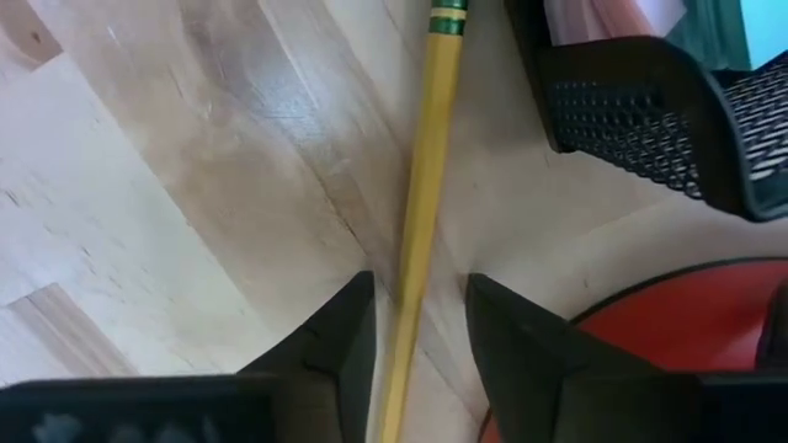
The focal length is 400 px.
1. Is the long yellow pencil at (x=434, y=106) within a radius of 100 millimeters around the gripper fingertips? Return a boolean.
True
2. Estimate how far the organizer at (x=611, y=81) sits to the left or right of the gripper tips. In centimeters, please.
Right 2.4 centimeters
